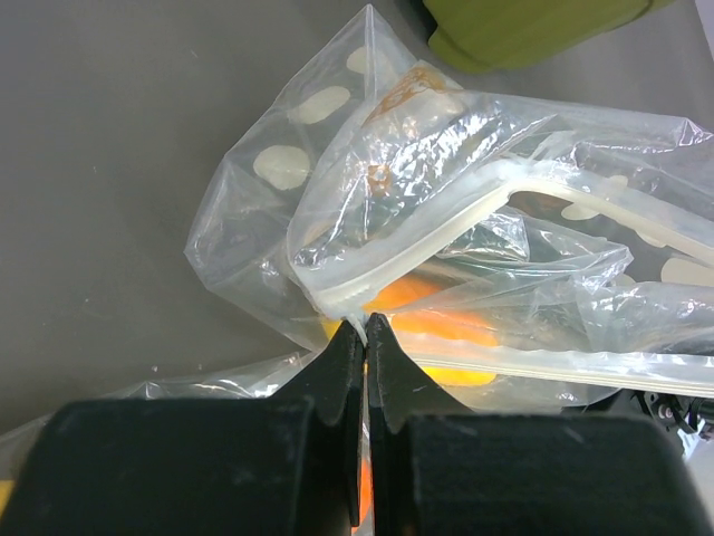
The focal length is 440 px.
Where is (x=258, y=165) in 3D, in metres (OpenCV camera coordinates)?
(-0.055, -0.054, 0.227)

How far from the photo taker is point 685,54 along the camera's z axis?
47.1 centimetres

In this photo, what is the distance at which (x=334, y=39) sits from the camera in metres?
0.26

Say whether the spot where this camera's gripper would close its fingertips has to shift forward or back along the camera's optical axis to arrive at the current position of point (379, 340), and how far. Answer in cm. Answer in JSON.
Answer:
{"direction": "back", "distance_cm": 3.2}

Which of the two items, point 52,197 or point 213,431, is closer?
point 213,431

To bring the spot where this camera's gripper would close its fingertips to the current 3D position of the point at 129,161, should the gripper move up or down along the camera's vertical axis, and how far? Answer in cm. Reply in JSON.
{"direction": "up", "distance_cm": 7.1}

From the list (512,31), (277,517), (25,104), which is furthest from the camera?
(512,31)

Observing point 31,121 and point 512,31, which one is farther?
point 512,31

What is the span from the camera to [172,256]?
8.60 inches

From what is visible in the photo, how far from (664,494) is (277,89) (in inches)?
10.10

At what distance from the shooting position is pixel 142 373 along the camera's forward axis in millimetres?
210

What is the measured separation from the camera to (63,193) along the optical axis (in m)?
0.20

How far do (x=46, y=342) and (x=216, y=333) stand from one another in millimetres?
74

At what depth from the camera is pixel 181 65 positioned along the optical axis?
8.79 inches

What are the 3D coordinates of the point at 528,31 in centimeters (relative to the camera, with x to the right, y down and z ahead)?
(9.6, -13.7, 25.0)

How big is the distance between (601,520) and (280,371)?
22.2cm

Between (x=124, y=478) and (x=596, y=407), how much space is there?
428mm

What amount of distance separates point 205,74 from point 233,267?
4.09 inches

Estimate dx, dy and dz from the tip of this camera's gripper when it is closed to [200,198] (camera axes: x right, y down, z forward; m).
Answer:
(-0.085, -0.056, 0.077)

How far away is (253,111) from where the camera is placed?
0.24 metres

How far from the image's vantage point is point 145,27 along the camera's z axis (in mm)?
216

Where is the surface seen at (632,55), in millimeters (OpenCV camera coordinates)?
(264, -209, 422)

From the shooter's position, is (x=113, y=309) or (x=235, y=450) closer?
(x=235, y=450)

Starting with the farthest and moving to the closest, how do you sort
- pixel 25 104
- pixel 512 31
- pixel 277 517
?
pixel 512 31, pixel 25 104, pixel 277 517

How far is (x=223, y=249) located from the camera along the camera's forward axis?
0.732 ft

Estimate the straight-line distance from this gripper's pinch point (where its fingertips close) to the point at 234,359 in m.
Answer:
0.11

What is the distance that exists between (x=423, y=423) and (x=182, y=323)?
210 millimetres
